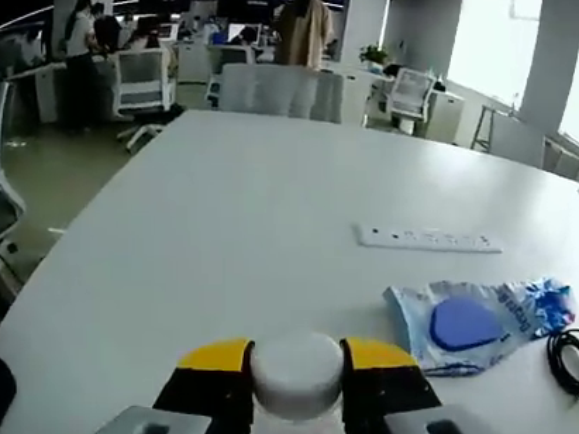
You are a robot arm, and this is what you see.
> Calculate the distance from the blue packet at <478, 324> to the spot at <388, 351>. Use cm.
From the blue packet at <478, 324> to the spot at <388, 351> it is 29.1 cm.
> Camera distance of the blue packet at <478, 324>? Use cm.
From the look of it, the blue packet at <478, 324> is 29.3 cm from the camera.
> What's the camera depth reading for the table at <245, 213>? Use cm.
The camera's distance to the table at <245, 213> comes out to 45.4 cm.
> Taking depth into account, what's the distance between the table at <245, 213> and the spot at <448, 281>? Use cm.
The estimated distance from the spot at <448, 281> to the table at <245, 213> is 31.9 cm.
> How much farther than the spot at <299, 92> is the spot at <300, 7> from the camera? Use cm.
In this image, the spot at <300, 7> is behind the spot at <299, 92> by roughly 112.8 cm.
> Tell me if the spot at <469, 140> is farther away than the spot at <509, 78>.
Yes
